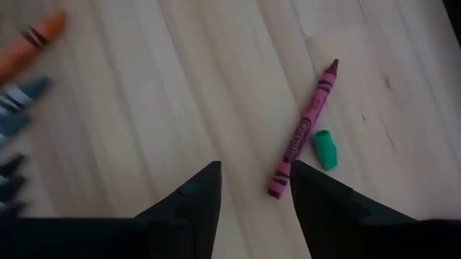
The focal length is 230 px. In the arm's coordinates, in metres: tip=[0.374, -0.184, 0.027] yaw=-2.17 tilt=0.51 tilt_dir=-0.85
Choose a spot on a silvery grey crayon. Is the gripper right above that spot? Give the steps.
Silvery grey crayon: pixel (16, 99)
Going straight down, the gripper lands at: (245, 168)
Gap right in the image ≈ -0.122 m
Gap up in the image ≈ 0.035 m
Image right, in the arm's axes = (cos(yaw), sin(yaw)) = (cos(-2.17), sin(-2.17)) = (-0.564, -0.826)
Image up, in the arm's axes = (-sin(yaw), cos(yaw)) = (0.826, -0.564)
Move = gap right × image right + gap up × image up = -0.122 × (-0.564, -0.826) + 0.035 × (0.826, -0.564) = (0.098, 0.081) m
Target = tip + move = (0.374, -0.184) + (0.098, 0.081) = (0.472, -0.103) m
Distance to move = √(0.098² + 0.081²) = 0.127 m
Lined up (within 0.02 m)? 0.127 ≥ 0.02, so no
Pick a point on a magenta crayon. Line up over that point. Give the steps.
Magenta crayon: pixel (303, 132)
Going straight down, the gripper lands at: (245, 168)
Gap right in the image ≈ 0.035 m
Gap up in the image ≈ 0.021 m
Image right, in the arm's axes = (cos(yaw), sin(yaw)) = (cos(-2.17), sin(-2.17)) = (-0.564, -0.826)
Image up, in the arm's axes = (-sin(yaw), cos(yaw)) = (0.826, -0.564)
Move = gap right × image right + gap up × image up = 0.035 × (-0.564, -0.826) + 0.021 × (0.826, -0.564) = (-0.002, -0.041) m
Target = tip + move = (0.374, -0.184) + (-0.002, -0.041) = (0.372, -0.225) m
Distance to move = √((-0.002)² + (-0.041)²) = 0.041 m
Lined up to begin with (within 0.02 m)? 0.041 ≥ 0.02, so no
